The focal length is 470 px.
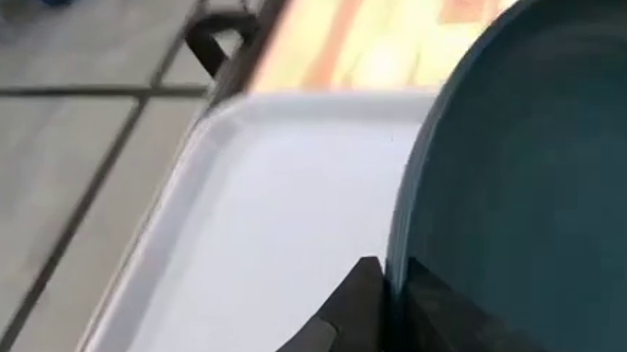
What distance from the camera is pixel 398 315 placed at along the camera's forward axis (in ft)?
0.29

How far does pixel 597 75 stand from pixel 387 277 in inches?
4.24

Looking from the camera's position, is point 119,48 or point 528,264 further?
point 119,48

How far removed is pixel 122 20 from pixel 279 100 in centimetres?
250.1

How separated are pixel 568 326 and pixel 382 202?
0.702 ft

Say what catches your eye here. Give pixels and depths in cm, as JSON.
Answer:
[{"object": "tray", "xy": [276, 238], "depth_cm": 36.9}]

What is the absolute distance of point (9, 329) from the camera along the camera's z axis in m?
1.73

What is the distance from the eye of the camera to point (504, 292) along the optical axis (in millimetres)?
132

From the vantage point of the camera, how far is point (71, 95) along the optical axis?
7.946ft

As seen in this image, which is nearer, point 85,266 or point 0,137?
point 85,266

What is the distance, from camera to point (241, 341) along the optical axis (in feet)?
1.09

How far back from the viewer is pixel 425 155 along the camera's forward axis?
105 millimetres

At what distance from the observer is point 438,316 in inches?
2.85

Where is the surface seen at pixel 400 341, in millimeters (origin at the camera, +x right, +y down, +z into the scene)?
(17, 32, 88)

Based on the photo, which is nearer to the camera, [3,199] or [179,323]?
[179,323]

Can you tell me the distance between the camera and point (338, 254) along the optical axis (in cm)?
33.9

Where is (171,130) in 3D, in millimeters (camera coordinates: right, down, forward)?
(-570, -181, 1948)

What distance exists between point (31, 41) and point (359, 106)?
3.13 m
